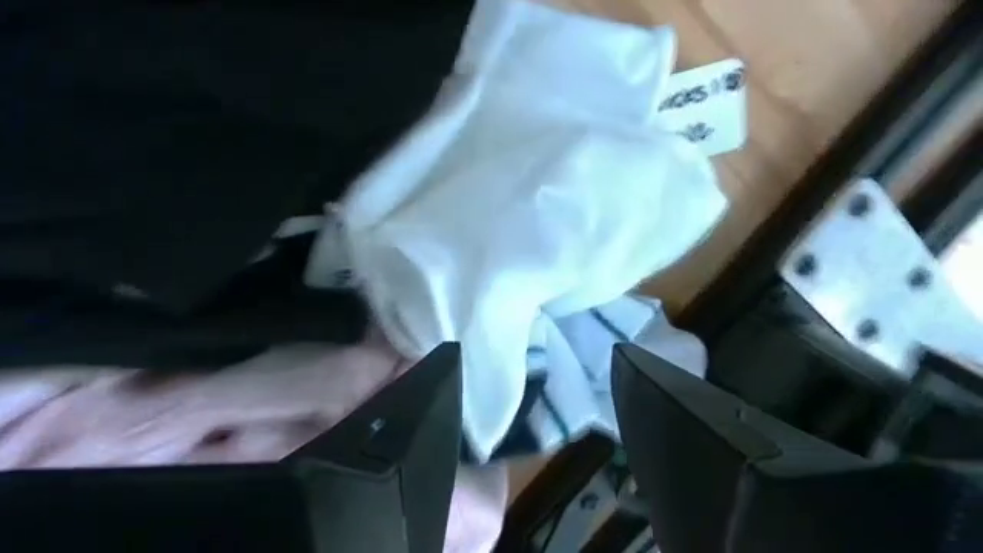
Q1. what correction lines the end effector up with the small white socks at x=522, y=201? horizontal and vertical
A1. I'd say 4 mm left and 24 mm up.

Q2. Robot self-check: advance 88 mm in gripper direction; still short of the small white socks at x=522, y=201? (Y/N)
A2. N

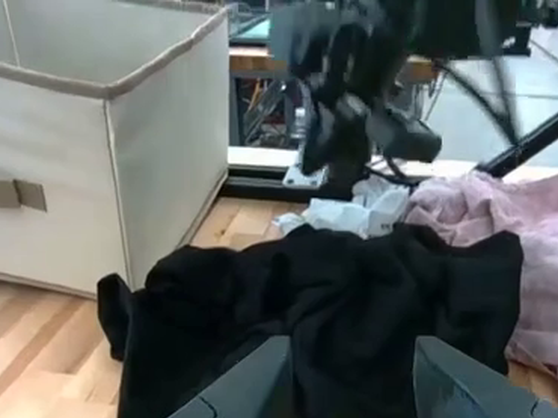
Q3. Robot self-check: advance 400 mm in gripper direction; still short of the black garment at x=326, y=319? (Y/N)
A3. N

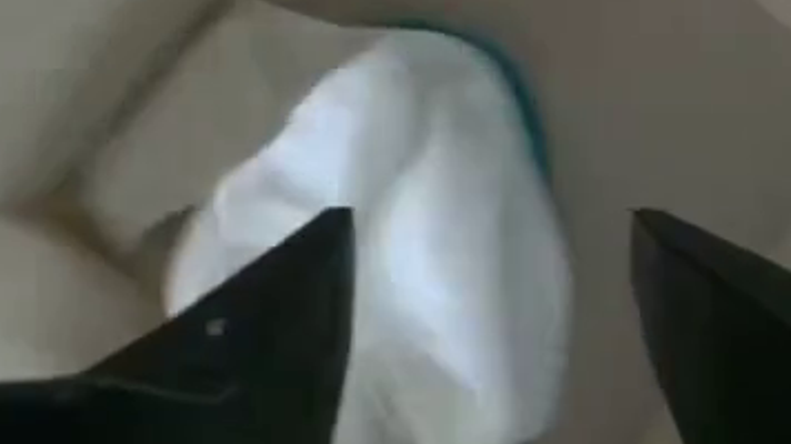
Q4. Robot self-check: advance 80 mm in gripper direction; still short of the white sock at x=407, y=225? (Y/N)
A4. Y

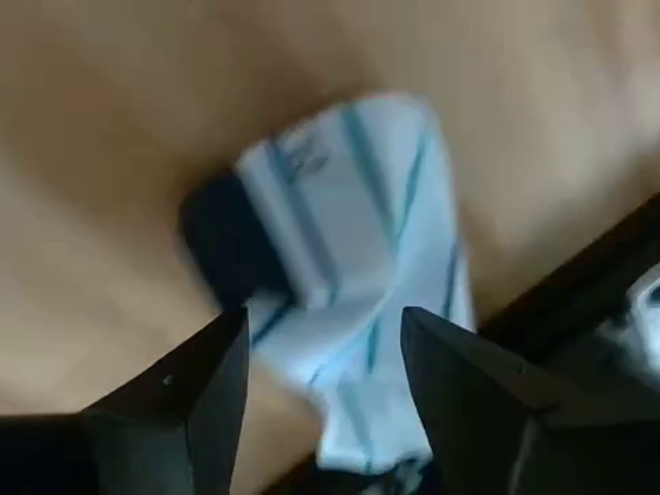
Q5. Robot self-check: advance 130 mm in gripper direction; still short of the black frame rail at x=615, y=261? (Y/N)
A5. N

